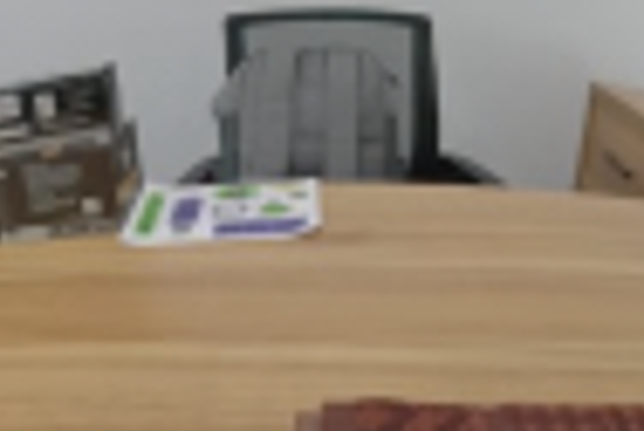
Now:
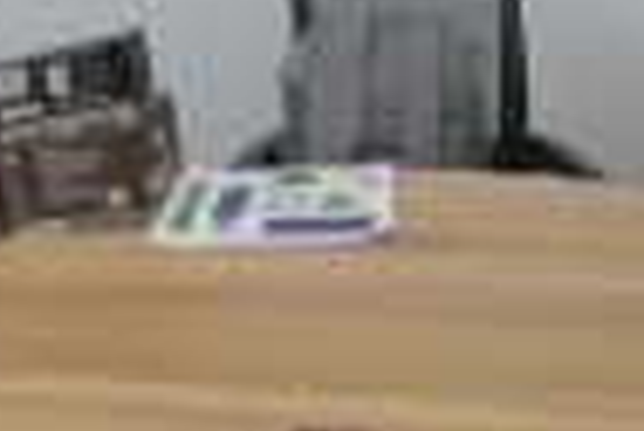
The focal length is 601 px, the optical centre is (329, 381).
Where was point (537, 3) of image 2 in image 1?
[448, 34]
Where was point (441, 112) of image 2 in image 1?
[360, 136]
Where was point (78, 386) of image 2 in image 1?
[75, 349]
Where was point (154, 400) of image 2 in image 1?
[139, 355]
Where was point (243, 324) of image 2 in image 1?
[205, 300]
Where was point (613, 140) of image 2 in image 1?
[518, 156]
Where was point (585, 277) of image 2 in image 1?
[478, 258]
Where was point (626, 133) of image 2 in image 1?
[536, 151]
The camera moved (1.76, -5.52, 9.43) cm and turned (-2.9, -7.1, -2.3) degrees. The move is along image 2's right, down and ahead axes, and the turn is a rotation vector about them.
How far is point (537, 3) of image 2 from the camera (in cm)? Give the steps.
Same point in image 1: (448, 34)
Lens distortion: too large to triangulate
Depth ≈ 126.7 cm
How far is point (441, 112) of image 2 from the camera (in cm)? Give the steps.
Same point in image 1: (360, 136)
Lens distortion: too large to triangulate
Depth ≈ 84.4 cm
